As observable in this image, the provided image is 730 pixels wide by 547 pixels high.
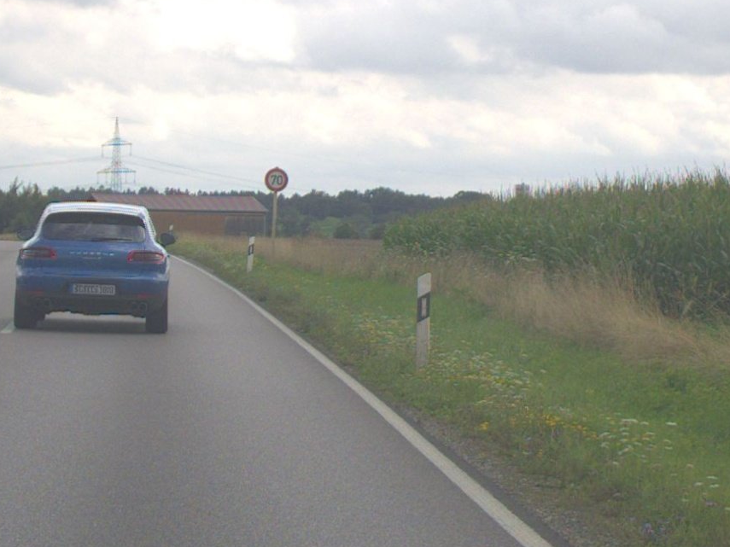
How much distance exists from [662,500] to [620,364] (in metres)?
15.2

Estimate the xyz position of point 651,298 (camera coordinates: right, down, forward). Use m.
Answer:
(3.48, 0.30, 35.90)

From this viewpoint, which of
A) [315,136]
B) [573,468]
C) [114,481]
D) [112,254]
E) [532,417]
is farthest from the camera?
[315,136]

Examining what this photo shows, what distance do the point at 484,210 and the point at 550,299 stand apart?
21.8 m

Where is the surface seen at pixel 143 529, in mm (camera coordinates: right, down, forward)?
(-1059, 1212, 13938)

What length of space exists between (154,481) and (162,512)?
160 centimetres

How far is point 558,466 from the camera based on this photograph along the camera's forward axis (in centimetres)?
1793

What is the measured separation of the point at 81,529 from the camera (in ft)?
45.6

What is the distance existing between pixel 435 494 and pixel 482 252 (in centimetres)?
4021

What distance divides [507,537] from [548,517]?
90 cm

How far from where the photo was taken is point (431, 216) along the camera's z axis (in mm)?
72971

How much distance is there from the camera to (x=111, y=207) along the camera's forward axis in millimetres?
35401

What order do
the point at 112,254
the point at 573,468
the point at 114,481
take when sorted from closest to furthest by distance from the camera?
the point at 114,481 < the point at 573,468 < the point at 112,254

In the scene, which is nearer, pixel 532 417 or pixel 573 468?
pixel 573 468

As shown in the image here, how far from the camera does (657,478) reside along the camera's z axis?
16.6m

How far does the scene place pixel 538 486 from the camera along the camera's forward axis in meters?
17.1

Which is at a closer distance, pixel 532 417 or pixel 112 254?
pixel 532 417

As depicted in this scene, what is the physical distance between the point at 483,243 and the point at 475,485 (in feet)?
151

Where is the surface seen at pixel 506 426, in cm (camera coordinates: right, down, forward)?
(102, 110, 2119)

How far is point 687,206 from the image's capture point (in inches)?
2051

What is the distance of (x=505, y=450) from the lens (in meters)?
19.9

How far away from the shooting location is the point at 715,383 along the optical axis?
2700 centimetres

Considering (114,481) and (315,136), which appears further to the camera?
(315,136)
